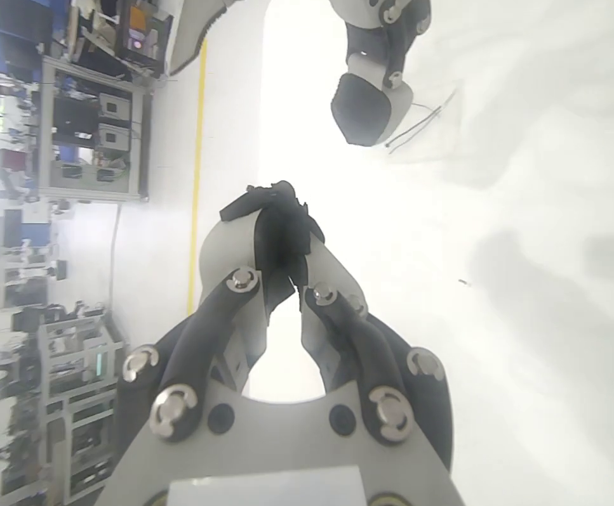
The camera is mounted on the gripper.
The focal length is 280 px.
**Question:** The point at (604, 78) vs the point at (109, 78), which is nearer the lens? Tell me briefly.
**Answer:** Should be the point at (604, 78).

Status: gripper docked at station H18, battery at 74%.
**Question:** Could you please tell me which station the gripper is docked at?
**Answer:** The gripper is docked at station H18.

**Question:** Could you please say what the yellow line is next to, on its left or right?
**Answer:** The yellow line is on the floor, to the right of the metal-framed equipment.

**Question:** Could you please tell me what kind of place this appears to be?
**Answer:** A workshop or lab

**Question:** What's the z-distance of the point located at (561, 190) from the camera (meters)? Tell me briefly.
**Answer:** 0.28 m.

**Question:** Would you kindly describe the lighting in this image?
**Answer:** Very bright and overexposed, with a washed-out look

